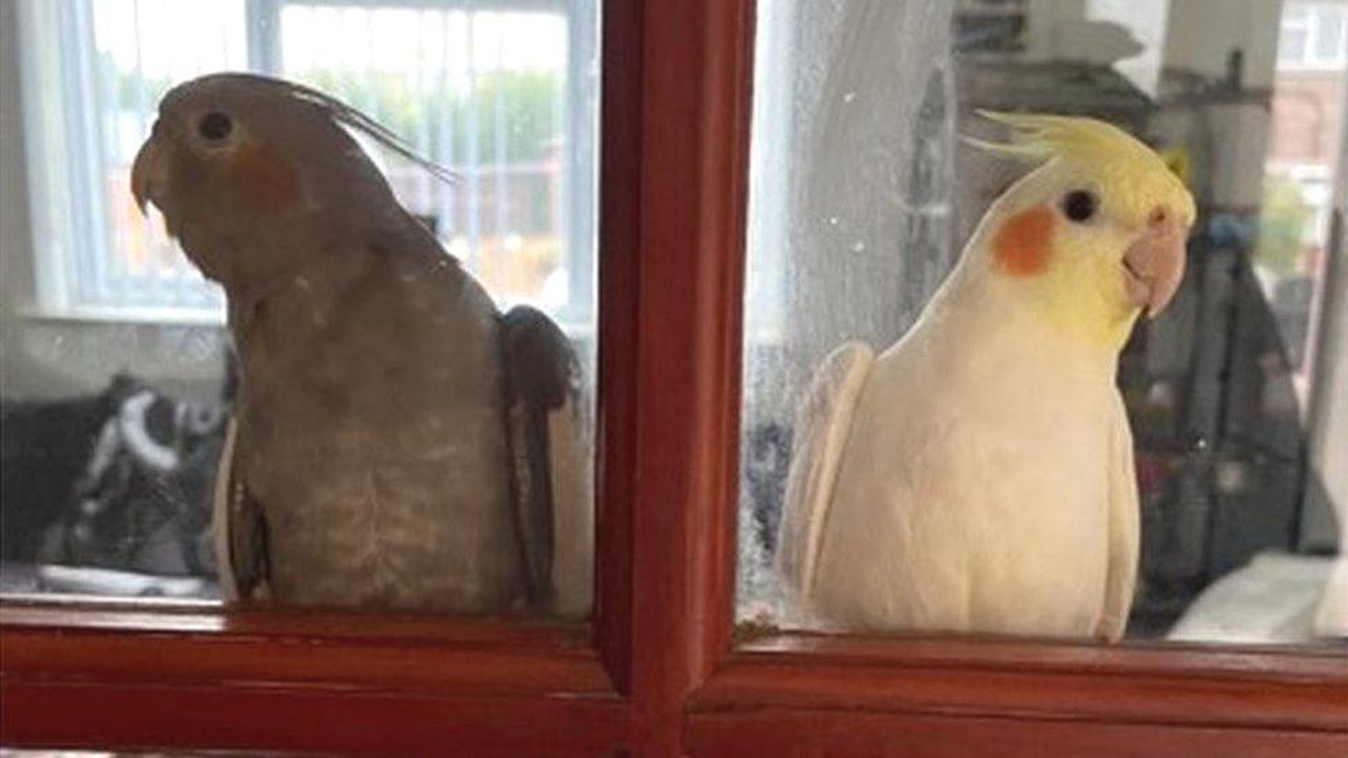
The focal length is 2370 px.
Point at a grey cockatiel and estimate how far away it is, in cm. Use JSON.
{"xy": [368, 372], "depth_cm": 56.5}
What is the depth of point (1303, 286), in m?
0.61
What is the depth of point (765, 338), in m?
0.53
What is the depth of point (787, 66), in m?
0.53
